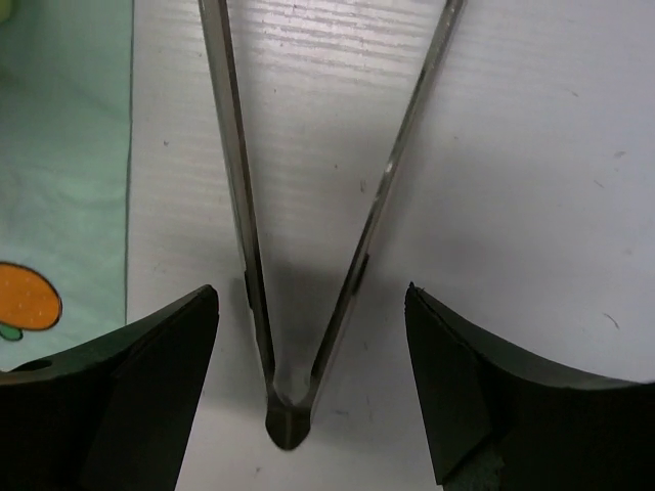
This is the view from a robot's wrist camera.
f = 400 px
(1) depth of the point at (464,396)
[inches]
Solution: 3.5 inches
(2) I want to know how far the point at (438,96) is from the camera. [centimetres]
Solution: 13.8 centimetres
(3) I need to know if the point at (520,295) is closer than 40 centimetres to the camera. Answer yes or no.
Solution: Yes
